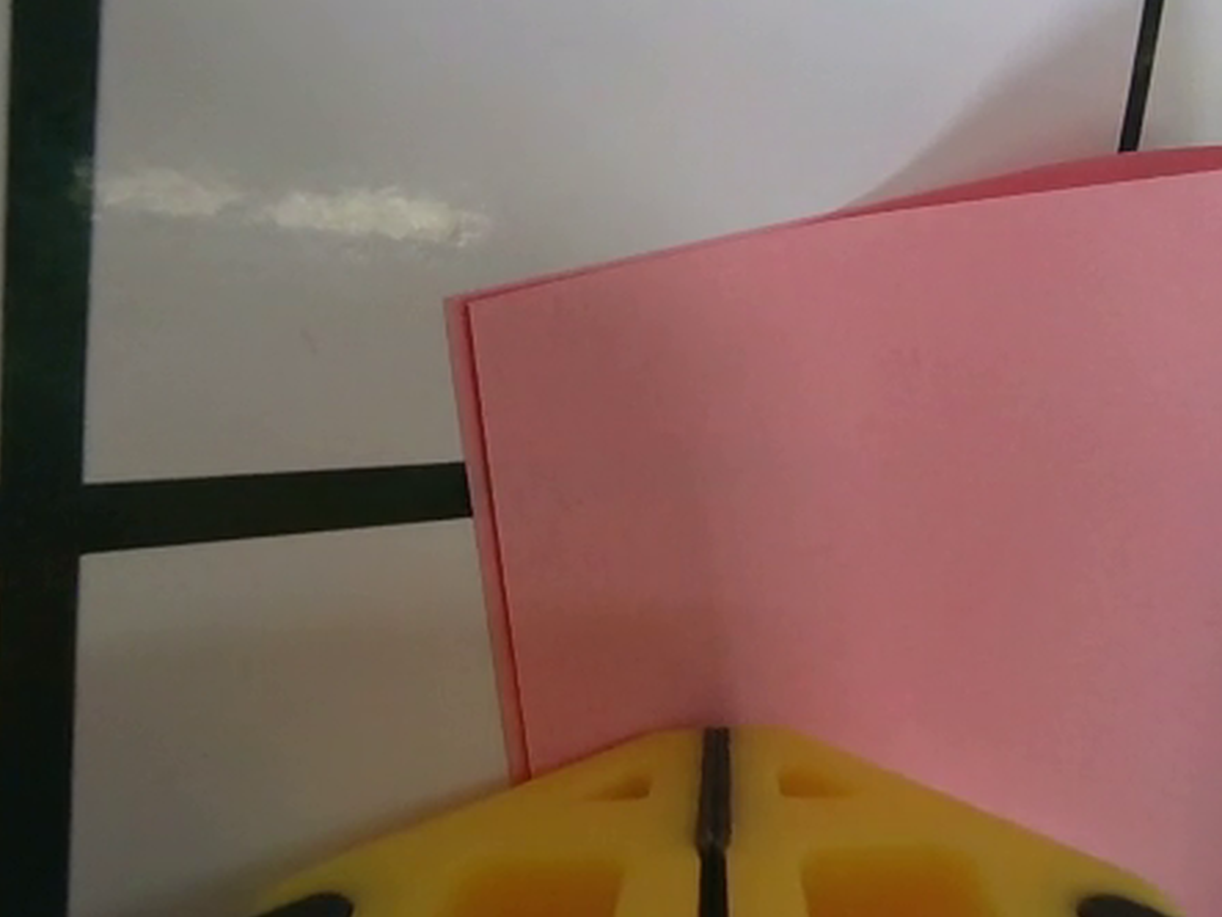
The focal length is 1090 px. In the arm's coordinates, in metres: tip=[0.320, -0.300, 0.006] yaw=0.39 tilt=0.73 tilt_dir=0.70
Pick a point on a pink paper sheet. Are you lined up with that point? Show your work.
Pink paper sheet: at (950, 483)
Spot straight below the gripper: (705, 769)
Offset right in the picture ≈ 0.021 m
Offset up in the picture ≈ 0.024 m
Picture right, in the arm's axes = (cos(yaw), sin(yaw)) = (cos(0.39), sin(0.39)) = (0.925, 0.380)
Picture up, in the arm's axes = (-sin(yaw), cos(yaw)) = (-0.380, 0.925)
Move = offset right × picture right + offset up × picture up = 0.021 × (0.925, 0.380) + 0.024 × (-0.380, 0.925) = (0.010, 0.030) m
New position = tip + move = (0.320, -0.300) + (0.010, 0.030) = (0.330, -0.270) m
Length of the move = √(0.010² + 0.030²) = 0.032 m
Lined up (within 0.02 m)? 0.032 ≥ 0.02, so no
